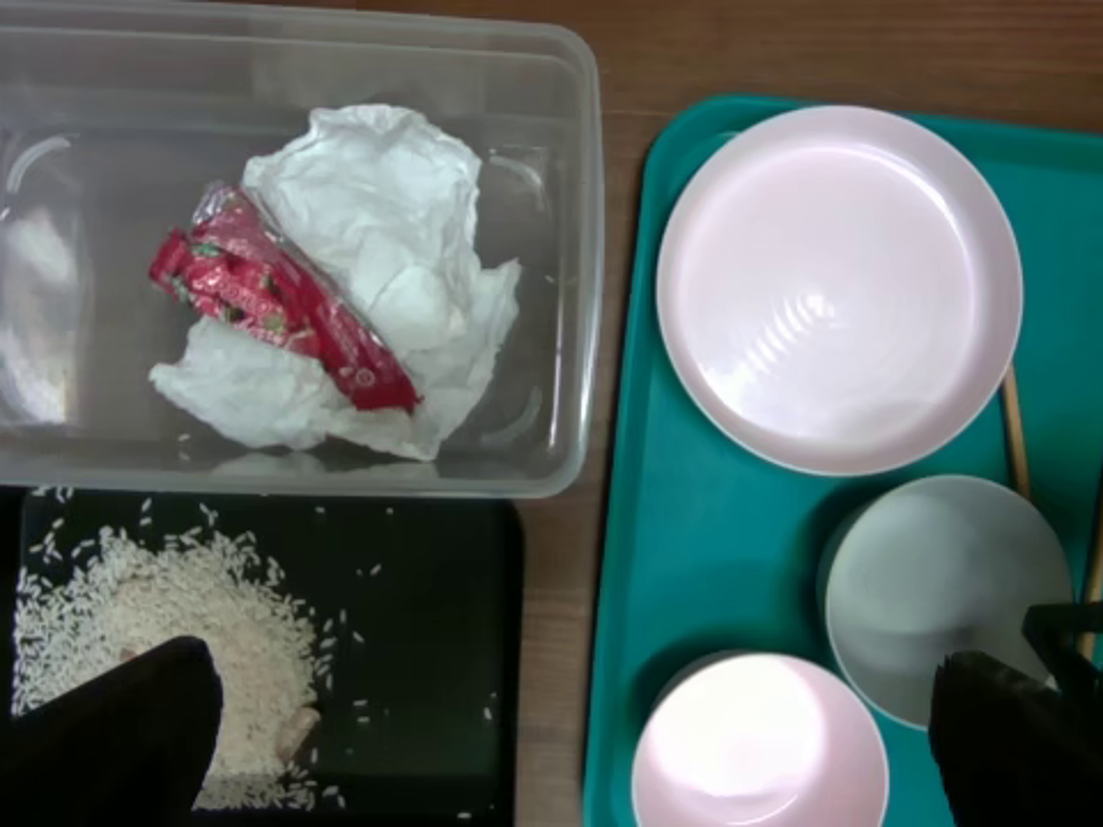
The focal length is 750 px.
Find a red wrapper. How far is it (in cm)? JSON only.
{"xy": [233, 267], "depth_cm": 34.7}
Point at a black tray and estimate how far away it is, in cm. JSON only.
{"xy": [421, 768], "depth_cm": 38.3}
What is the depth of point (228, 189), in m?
0.341
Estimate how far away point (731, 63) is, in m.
0.397
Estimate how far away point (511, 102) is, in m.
0.351
